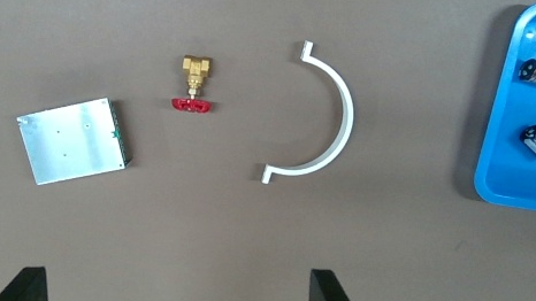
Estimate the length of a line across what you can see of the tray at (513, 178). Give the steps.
True size ≈ 25.1 cm
Edge pixels: (522, 14), (522, 207)
Apparent size = 207 - 14 = 193 px
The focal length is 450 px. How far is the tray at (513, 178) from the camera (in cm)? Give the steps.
Distance from the camera = focal length × true size / apparent size = 450 × 25.1 / 193 = 58.5 cm
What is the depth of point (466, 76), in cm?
58.8
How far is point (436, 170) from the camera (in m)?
0.615
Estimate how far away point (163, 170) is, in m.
0.640
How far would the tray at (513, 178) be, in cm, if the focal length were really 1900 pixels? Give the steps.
Distance from the camera = focal length × true size / apparent size = 1900 × 25.1 / 193 = 247.1 cm
